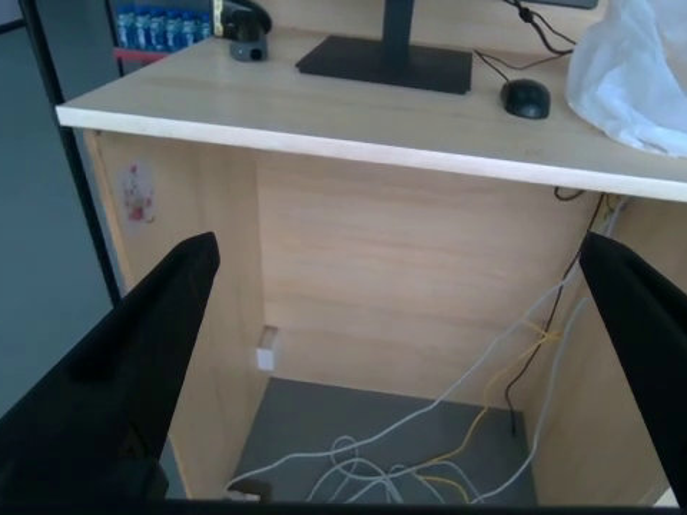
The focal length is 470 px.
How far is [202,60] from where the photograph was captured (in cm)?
64.0

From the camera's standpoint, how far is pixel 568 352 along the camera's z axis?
40.86 inches

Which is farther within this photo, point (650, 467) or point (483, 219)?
point (483, 219)

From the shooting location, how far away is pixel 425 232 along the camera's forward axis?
103.0cm

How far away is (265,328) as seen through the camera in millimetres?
1266

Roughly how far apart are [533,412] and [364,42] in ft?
3.293

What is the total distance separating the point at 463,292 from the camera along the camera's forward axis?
3.649ft

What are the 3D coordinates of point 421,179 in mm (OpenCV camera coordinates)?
(162, -157, 955)

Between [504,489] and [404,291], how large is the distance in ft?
1.863

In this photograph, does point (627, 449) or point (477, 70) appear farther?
point (627, 449)

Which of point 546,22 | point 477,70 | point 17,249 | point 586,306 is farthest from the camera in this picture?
point 17,249

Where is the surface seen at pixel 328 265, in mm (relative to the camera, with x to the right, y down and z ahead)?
(-31, 22, 1123)

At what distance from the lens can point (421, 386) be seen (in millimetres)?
1334

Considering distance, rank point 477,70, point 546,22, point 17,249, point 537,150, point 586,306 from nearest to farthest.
1. point 537,150
2. point 477,70
3. point 546,22
4. point 586,306
5. point 17,249

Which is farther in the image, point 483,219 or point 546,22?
point 483,219

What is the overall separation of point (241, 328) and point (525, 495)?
32.10 inches

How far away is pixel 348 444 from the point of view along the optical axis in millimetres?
1236

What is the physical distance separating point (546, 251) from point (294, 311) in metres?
0.630

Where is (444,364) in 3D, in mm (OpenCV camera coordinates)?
(280, 293, 1265)

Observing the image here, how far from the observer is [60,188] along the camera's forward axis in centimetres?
204.8

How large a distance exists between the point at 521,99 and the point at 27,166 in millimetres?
2272

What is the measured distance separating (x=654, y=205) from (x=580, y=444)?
516mm

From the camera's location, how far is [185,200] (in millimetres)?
715
